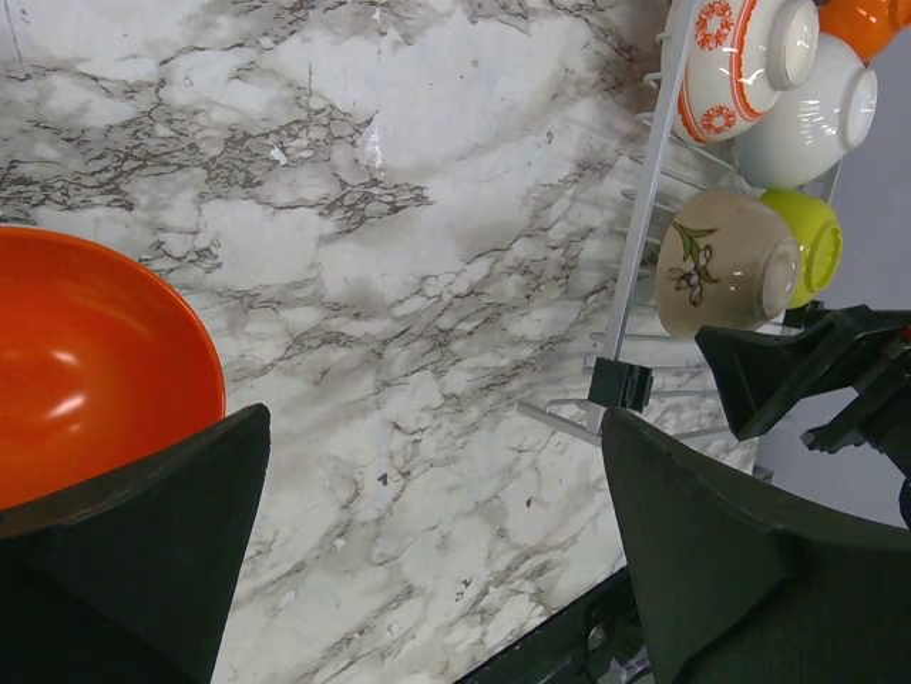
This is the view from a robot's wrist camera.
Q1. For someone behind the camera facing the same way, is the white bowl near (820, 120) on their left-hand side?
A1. No

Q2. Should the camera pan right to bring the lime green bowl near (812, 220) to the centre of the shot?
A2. Yes

